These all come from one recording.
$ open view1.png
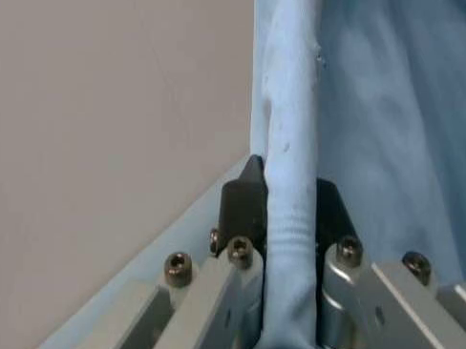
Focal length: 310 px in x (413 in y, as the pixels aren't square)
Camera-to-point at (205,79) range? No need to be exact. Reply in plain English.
The estimated depth of the point at (205,79) from the camera is 699 mm.
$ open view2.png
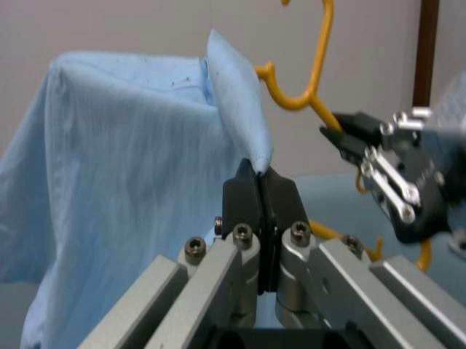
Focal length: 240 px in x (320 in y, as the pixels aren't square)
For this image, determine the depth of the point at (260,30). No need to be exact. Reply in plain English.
From where the picture was taken, the point at (260,30) is about 744 mm away.
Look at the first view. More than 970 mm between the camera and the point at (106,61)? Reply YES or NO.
NO
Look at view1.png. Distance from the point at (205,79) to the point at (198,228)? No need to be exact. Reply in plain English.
The distance from the point at (198,228) to the point at (205,79) is 249 mm.
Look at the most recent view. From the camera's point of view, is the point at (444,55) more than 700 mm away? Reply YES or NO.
YES
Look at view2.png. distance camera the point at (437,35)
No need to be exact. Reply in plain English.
Along the camera's viewing axis, the point at (437,35) is 861 mm out.
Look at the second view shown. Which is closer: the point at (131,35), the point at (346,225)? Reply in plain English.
The point at (131,35) and the point at (346,225) differ in depth, and the closer of them is the point at (131,35).
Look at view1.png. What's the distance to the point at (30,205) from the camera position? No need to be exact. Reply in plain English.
Along the camera's viewing axis, the point at (30,205) is 555 mm out.
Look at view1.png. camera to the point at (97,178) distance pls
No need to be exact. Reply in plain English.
The point at (97,178) appears at a camera distance of 601 mm.
